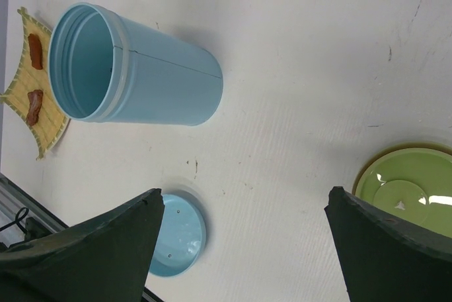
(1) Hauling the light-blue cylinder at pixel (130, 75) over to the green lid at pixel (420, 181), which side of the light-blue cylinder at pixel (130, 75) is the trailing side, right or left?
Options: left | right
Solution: left
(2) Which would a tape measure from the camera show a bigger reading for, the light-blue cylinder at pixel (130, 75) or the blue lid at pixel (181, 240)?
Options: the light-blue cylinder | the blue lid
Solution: the blue lid
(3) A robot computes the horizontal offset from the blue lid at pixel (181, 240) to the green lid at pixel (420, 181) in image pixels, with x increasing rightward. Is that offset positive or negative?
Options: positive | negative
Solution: positive
